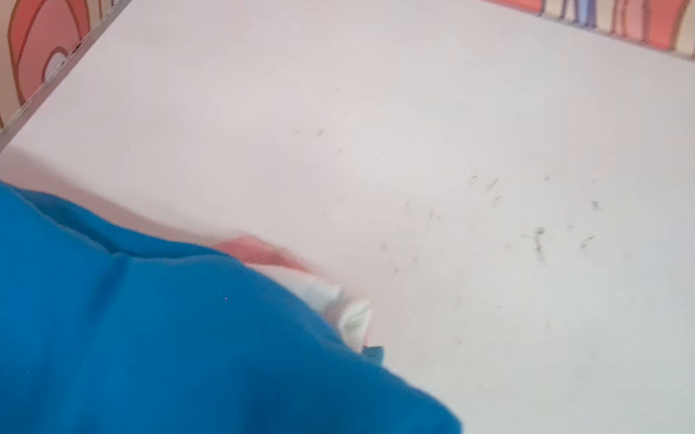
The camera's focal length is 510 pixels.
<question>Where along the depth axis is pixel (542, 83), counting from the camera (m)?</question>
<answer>approximately 0.41 m</answer>
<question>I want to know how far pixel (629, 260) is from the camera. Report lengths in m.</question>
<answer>approximately 0.33 m</answer>
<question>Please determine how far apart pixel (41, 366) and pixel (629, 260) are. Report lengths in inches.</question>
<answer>approximately 12 in</answer>
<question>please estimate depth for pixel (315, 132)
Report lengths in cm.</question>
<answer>approximately 34 cm</answer>
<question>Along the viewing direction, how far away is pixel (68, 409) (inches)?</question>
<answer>approximately 6 in</answer>
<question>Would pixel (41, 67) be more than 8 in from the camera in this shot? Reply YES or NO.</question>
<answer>YES</answer>
